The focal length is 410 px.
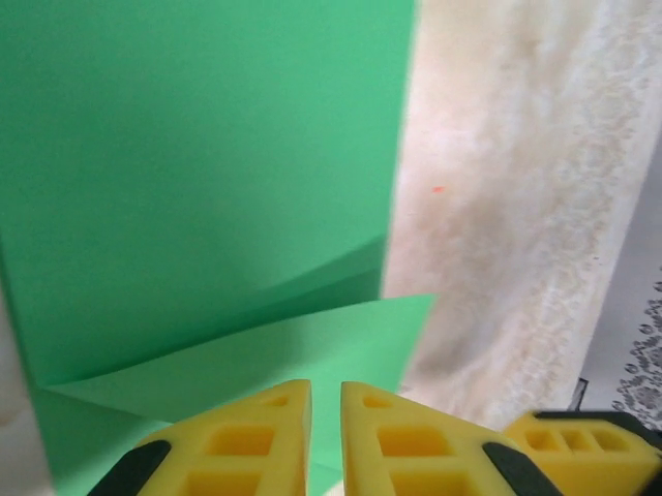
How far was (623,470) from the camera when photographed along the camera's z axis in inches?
5.02

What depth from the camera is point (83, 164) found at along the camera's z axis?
6.7 centimetres

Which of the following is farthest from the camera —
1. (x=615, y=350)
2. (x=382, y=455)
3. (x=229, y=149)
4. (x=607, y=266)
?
(x=615, y=350)

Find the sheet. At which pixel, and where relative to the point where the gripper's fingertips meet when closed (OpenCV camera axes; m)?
(208, 156), offset (-0.024, -0.053, -0.012)

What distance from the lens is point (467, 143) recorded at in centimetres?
15.2

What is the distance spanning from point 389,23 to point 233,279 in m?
0.077

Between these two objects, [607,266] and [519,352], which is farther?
[607,266]

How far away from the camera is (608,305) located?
0.527m

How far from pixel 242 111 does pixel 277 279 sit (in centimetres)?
4.2

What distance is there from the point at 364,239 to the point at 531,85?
117 mm

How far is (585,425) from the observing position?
0.136 metres

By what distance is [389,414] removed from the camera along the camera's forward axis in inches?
2.87

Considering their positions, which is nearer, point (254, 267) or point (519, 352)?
point (254, 267)

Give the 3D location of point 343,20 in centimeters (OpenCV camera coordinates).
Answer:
(0.5, -5.4, 9.5)

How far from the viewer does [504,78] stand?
15.8cm

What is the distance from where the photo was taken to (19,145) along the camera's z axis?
0.197 ft

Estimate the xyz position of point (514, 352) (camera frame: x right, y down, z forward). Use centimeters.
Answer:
(13.1, 7.0, 27.8)

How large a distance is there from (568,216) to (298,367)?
240 mm
